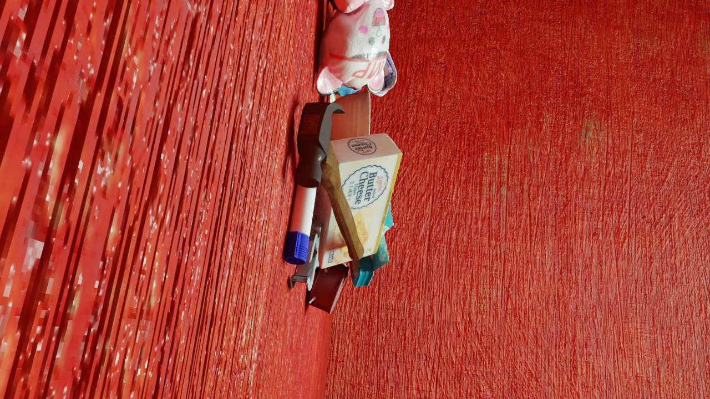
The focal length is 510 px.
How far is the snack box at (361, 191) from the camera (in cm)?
77.0
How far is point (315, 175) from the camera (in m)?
0.625
